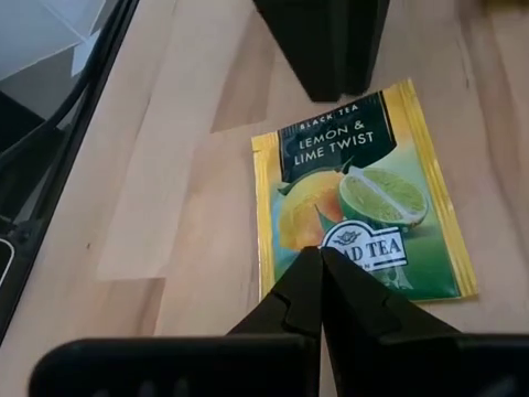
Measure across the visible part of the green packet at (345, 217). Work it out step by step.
Physical size ~ 5.8 cm
Endpoints: (259, 245), (444, 186)
Size in the image = sqrt((444 - 259)**2 + (245 - 186)**2) = 194 px
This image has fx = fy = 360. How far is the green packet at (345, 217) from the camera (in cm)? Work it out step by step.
Distance from the camera = focal length * physical size / size in the image = 360 * 5.8 / 194 = 10.8 cm
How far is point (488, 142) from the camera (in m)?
0.10
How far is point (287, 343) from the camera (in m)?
0.04
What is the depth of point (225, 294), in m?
0.11
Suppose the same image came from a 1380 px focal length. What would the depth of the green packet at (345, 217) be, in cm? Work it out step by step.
Distance from the camera = focal length * physical size / size in the image = 1380 * 5.8 / 194 = 41.3 cm
